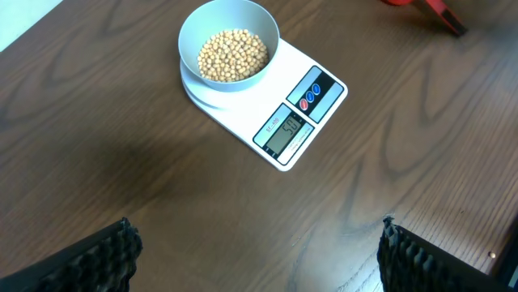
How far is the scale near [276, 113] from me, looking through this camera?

Roughly 34.8 cm

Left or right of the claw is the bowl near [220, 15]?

Left

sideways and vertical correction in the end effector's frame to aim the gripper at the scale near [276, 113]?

Right by 2.0 cm and down by 4.3 cm

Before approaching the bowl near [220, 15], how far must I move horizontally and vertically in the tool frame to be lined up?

Left by 5.2 cm and up by 7.5 cm

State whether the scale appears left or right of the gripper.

Right

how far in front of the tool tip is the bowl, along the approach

Roughly 30.7 cm

